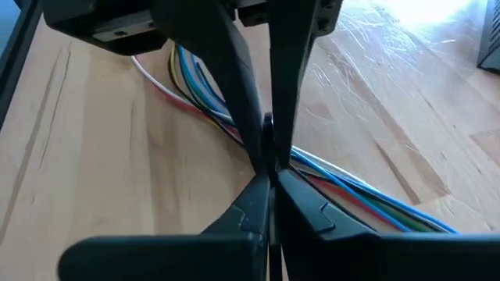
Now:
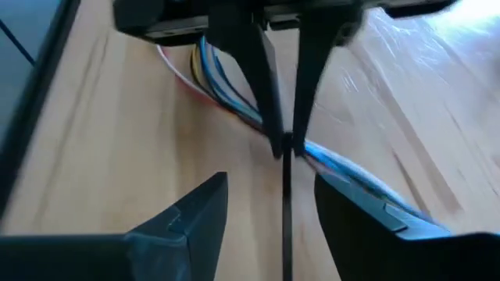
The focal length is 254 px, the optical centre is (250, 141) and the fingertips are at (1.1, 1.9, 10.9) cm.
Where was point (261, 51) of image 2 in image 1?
[227, 41]
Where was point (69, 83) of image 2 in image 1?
[28, 106]
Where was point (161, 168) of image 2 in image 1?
[135, 183]
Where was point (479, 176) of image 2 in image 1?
[461, 156]
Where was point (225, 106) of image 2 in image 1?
[207, 114]
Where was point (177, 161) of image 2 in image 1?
[153, 175]
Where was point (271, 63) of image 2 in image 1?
[242, 57]
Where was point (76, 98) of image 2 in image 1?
[37, 121]
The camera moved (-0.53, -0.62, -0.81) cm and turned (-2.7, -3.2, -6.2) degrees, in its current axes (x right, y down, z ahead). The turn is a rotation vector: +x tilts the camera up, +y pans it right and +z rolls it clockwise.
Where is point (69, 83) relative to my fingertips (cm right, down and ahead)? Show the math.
Match in image 1: (28, 106)
Lens distortion: small
With the camera's turn undone = (28, 106) rotated by (2.7, 3.2, 6.2) degrees = (55, 73)
Parallax in x = 55 − 69 = -14 px
Pixels from centre = 55 − 250 = -195 px
Depth = (focal length × move right − pixels from centre × move ahead) ÷ parallax = (254 × (-0.53) − (-195) × (-0.81)) ÷ (-14) = (-134.62 − 157.95) ÷ (-14) = -292.57 ÷ (-14) = 20.9 cm
Right of the camera ≈ -15.1 cm
Down from the camera ≈ -4.8 cm
Offset = (right, down, depth) − fingertips = (-15.1, -4.8, 20.9) − (1.1, 1.9, 10.9) = (-16.2, -6.7, 10.0) cm
Between the fingers? no
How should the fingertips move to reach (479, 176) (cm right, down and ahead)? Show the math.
Match in image 1: (461, 156)
Lens distortion: small
With the camera's turn undone = (461, 156) rotated by (2.7, 3.2, 6.2) degrees = (483, 169)
Parallax in y = 169 − 176 = -7 px, too small to triangulate
Depth ≈ 17.4 cm
Right of the camera ≈ 15.9 cm
Down from the camera ≈ 2.4 cm
Offset = (right, down, depth) − fingertips = (15.9, 2.4, 17.4) − (1.1, 1.9, 10.9) = (14.8, 0.5, 6.5) cm
Between the fingers? no
